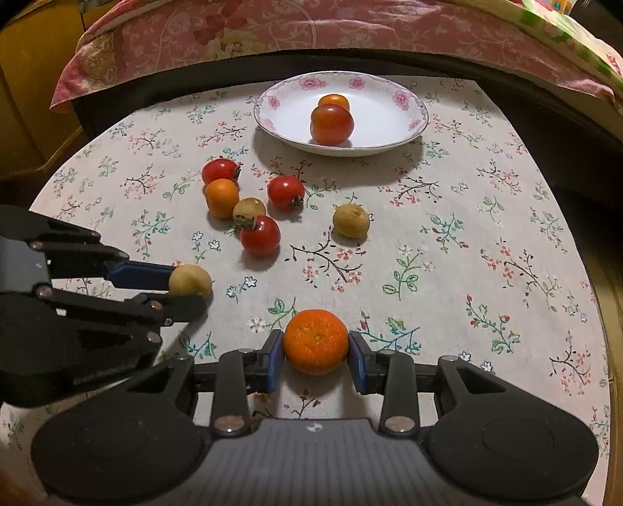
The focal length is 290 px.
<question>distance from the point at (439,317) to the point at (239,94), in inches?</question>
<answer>~14.7 inches</answer>
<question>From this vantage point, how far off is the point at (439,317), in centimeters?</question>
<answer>~18.2 centimeters</answer>
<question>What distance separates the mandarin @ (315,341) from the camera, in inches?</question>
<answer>~5.1 inches</answer>
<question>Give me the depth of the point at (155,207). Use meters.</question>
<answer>~0.241 meters</answer>
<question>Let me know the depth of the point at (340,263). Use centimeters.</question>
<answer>~20.6 centimeters</answer>
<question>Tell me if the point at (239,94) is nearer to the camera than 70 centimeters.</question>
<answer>yes</answer>
